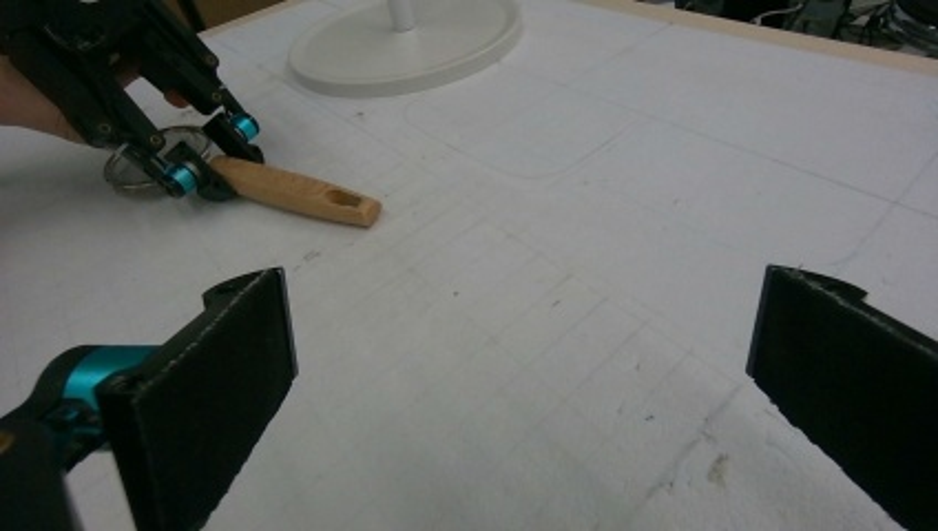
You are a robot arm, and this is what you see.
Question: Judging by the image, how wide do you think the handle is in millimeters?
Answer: 22 millimetres

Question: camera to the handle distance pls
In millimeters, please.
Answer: 265 millimetres

